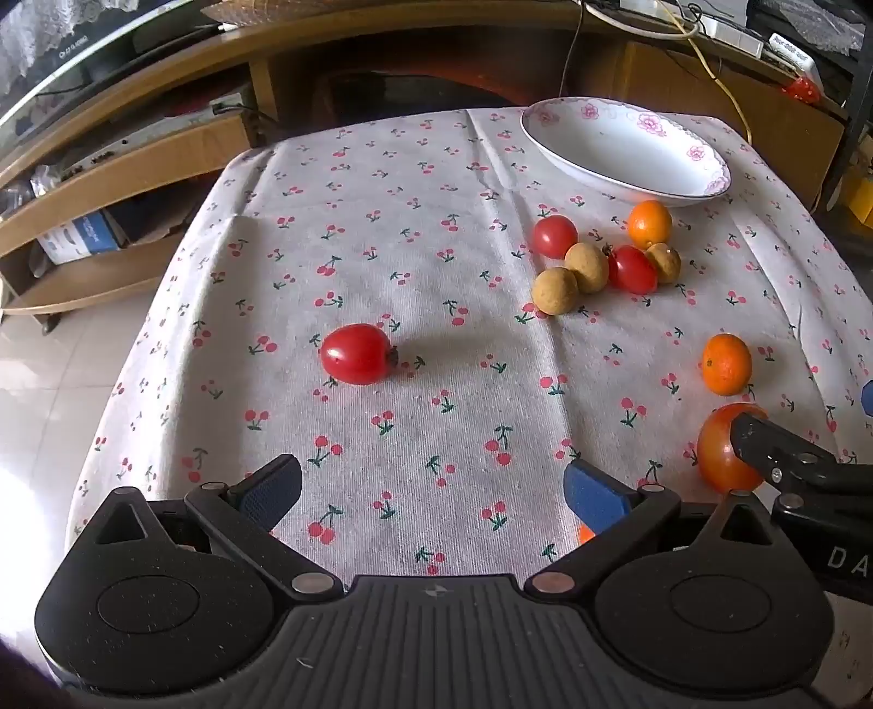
> In terms of width, is the small tan round fruit @ <556, 291> larger than 40 millimeters?
nope
> In relation to the cherry-print cloth @ <398, 225>, is the white floral plate @ <626, 151> right or left in the image?
right
> Is the red cherry tomato @ <359, 353> slimmer than 80 millimeters?
yep
> Relative to where the small tan round fruit @ <556, 291> is, is the white floral plate @ <626, 151> farther from the lens or closer to it?
farther
> Across the image, toward the small tan round fruit @ <556, 291>, which way does the red cherry tomato @ <359, 353> need to go? Left or right?
right
> If the gripper picked up the red cherry tomato @ <359, 353>, would it bring it closer to the camera or farther from the camera to place it at the white floral plate @ <626, 151>?
farther
